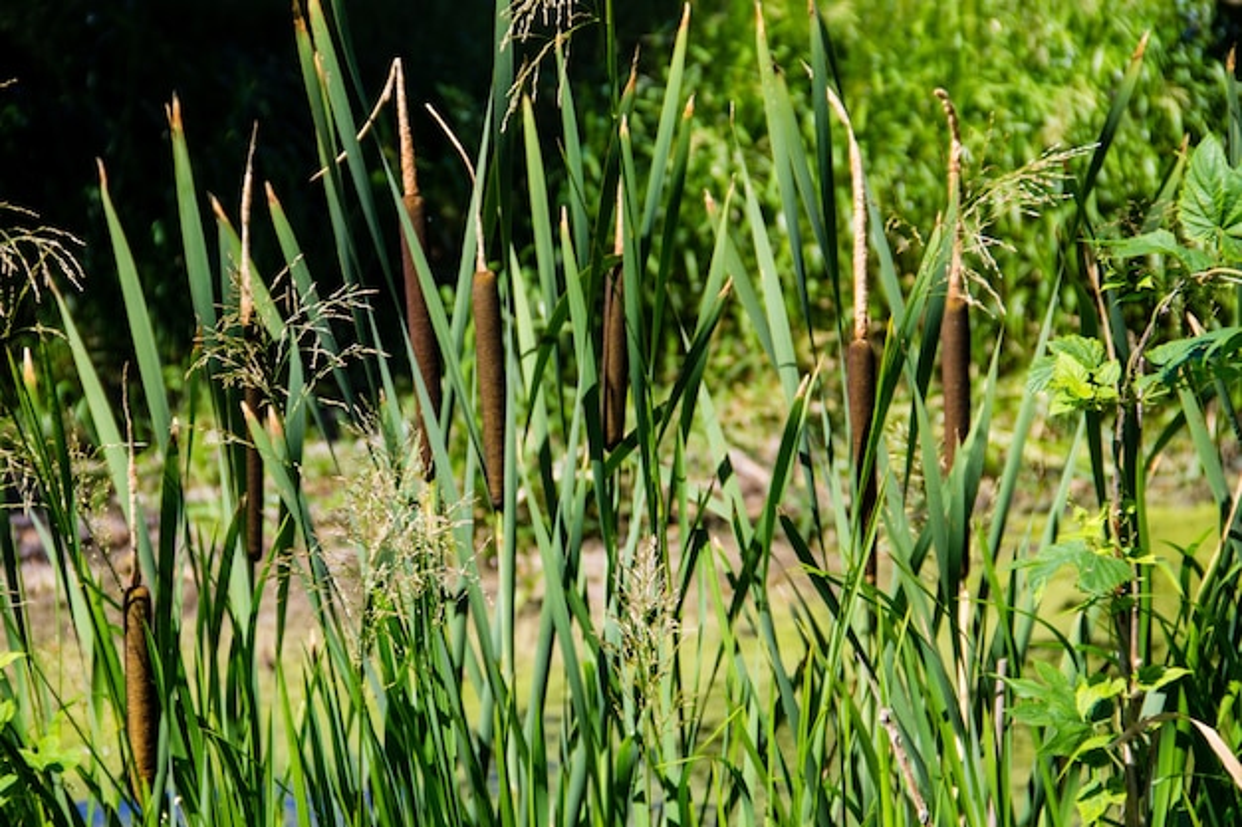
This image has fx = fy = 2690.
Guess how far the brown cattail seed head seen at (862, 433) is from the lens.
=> around 191 cm
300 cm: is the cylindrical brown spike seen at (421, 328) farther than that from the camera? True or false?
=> false
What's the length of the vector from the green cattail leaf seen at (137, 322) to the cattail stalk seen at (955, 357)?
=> around 60 cm
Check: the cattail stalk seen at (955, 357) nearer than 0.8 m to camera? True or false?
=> false
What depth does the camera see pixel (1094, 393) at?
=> around 187 cm
